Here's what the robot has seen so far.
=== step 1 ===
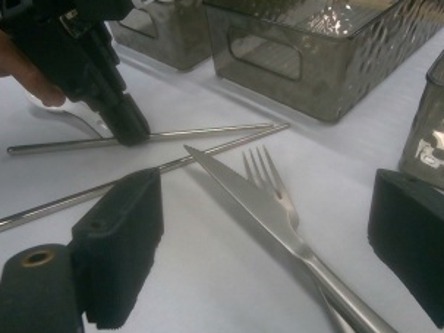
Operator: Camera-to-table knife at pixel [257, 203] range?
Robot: Roughly 20.8 centimeters.
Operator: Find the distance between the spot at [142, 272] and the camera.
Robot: Roughly 8.5 centimeters.
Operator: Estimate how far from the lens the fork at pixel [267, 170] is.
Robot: Roughly 24.3 centimeters.
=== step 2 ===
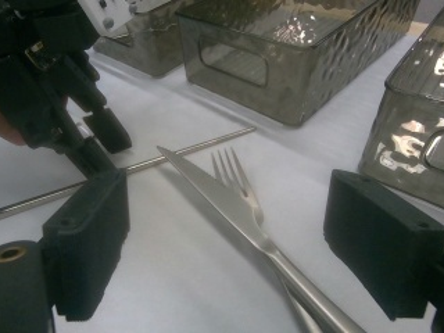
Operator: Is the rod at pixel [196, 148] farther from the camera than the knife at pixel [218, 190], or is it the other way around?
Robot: The rod.
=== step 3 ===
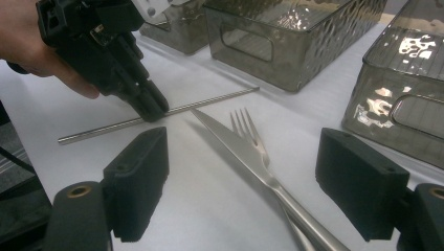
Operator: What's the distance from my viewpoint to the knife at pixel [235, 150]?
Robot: Roughly 20.9 centimeters.
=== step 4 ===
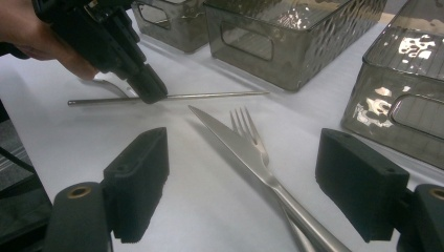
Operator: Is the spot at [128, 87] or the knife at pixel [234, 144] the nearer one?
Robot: The knife at pixel [234, 144].
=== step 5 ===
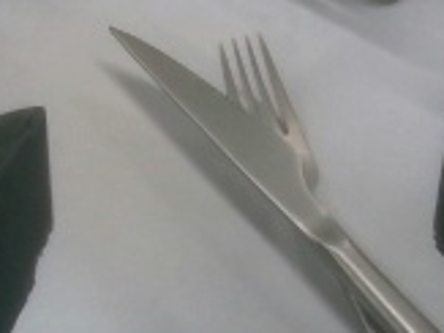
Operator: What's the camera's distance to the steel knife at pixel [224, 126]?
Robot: Roughly 21.4 centimeters.
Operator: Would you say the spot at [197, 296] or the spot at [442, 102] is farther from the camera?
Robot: The spot at [442, 102].
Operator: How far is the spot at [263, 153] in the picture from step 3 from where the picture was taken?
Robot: Roughly 21.7 centimeters.
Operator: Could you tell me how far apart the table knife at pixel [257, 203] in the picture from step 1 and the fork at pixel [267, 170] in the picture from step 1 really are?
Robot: Roughly 4.3 centimeters.
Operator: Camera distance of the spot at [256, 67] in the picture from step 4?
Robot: Roughly 28.8 centimeters.
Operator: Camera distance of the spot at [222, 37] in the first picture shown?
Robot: Roughly 30.3 centimeters.
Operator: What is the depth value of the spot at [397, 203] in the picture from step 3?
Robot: Roughly 7.0 centimeters.
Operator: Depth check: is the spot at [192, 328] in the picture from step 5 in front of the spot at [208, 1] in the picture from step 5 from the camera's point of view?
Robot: Yes.
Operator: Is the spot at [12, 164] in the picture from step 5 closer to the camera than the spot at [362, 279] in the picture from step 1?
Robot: Yes.
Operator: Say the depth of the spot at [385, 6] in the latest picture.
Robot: Roughly 26.8 centimeters.
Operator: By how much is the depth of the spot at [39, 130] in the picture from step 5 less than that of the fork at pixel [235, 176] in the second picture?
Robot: 15.2 centimeters.
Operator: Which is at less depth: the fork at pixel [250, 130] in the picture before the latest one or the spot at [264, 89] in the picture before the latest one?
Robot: The fork at pixel [250, 130] in the picture before the latest one.
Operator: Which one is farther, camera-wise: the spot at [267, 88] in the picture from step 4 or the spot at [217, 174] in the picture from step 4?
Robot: The spot at [267, 88] in the picture from step 4.
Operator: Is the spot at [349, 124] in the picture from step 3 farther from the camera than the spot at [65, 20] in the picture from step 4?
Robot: Yes.
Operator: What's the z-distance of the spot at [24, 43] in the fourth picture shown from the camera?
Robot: Roughly 19.3 centimeters.
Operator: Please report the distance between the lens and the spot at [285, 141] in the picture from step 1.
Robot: Roughly 26.2 centimeters.
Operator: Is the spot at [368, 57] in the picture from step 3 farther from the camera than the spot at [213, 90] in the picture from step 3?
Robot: No.
